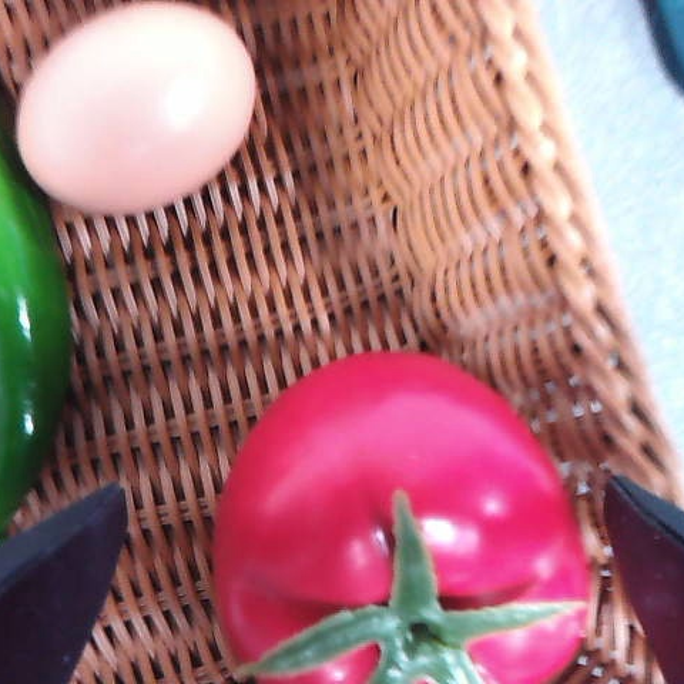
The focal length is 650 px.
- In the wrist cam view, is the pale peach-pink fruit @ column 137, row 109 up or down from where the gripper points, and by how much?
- Up 6.9 centimeters
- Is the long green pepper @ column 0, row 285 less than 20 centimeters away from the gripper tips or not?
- Yes
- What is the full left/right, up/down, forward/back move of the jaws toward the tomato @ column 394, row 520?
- Right 0.4 centimeters, down 0.0 centimeters, back 0.6 centimeters
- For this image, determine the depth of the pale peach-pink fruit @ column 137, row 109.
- About 15.5 centimeters
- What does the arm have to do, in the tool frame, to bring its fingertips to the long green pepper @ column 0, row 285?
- Left 9.0 centimeters, up 2.9 centimeters, forward 4.7 centimeters
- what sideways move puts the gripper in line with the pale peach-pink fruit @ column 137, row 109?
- Left 5.6 centimeters
